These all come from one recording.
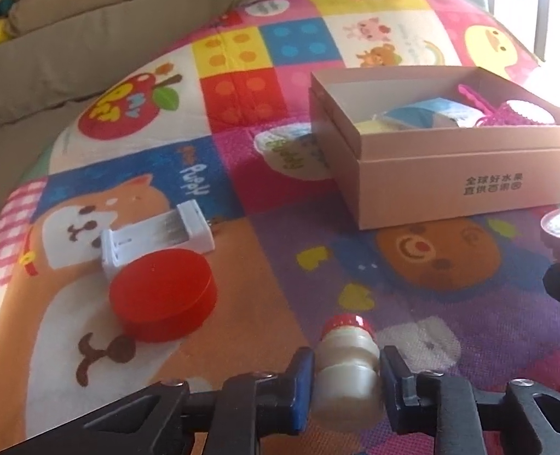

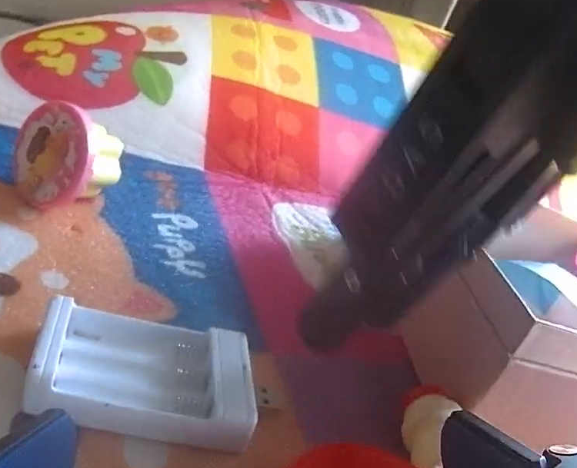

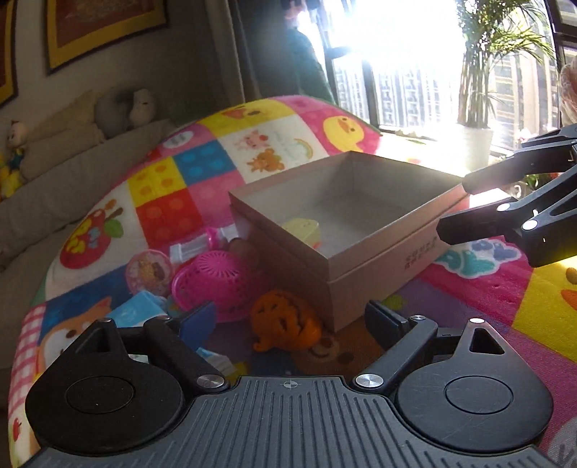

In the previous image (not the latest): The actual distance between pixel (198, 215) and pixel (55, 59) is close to 0.178 m.
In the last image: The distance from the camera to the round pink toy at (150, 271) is 0.254 m.
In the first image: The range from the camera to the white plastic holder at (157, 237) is 0.276 m.
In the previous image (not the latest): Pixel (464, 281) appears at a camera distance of 0.253 m.
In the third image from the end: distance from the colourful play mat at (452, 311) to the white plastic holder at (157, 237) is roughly 0.196 m
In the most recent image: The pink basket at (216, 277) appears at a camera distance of 0.207 m.
